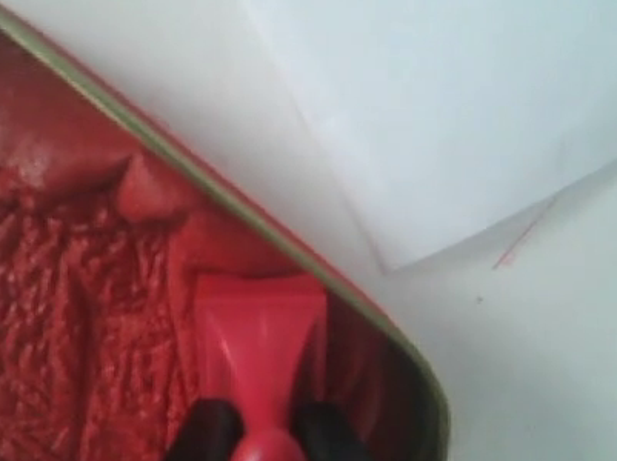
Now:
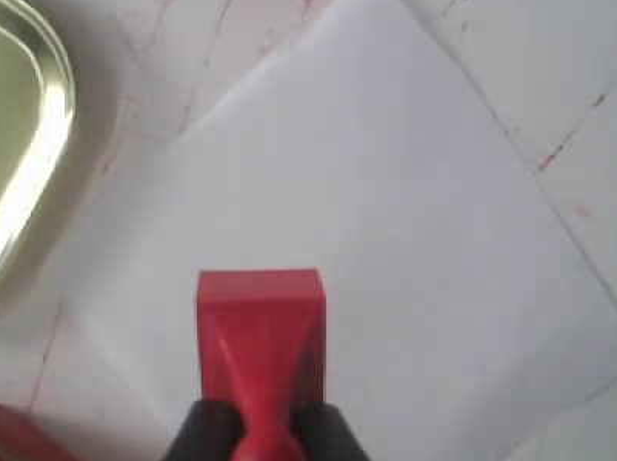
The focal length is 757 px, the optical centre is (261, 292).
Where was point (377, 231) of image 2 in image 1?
out of view
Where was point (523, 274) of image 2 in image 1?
out of view
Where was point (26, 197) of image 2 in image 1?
out of view
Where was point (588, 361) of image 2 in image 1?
out of view
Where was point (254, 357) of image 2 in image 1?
moved
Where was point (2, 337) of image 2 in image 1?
out of view
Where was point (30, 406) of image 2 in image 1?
out of view
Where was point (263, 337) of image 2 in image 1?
moved
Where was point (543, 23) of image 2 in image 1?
out of view
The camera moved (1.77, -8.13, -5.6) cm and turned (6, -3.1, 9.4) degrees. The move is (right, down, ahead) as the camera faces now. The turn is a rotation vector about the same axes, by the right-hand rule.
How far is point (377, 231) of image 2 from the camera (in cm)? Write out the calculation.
Match in image 1: out of view, so can't triangulate
Depth by eye ≈ 18.4 cm
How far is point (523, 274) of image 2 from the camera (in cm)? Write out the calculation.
Match in image 1: out of view, so can't triangulate
Depth by eye ≈ 18.7 cm
